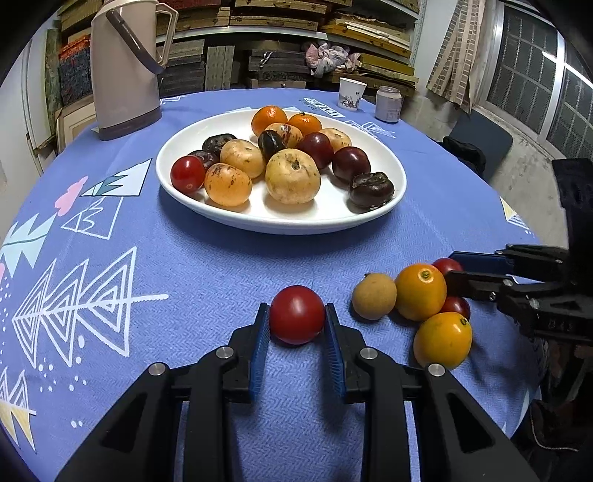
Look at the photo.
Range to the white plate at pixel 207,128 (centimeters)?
Looks like 24.8 cm.
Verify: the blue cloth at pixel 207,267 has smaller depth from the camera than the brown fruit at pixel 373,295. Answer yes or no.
no
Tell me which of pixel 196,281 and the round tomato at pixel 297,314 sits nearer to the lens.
It's the round tomato at pixel 297,314.
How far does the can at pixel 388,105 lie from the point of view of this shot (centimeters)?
Looks like 44.4 cm.
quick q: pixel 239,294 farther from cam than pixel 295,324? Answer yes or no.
yes
